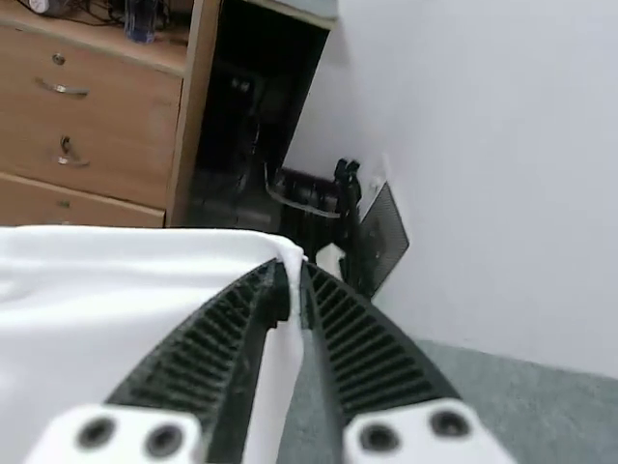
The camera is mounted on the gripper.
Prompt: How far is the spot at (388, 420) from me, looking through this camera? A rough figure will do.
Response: about 8 cm

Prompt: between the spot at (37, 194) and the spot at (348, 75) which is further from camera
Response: the spot at (348, 75)

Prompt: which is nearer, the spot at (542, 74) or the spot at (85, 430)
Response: the spot at (85, 430)

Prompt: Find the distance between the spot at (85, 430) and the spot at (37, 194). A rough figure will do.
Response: about 119 cm

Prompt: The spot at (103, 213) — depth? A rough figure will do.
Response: about 112 cm

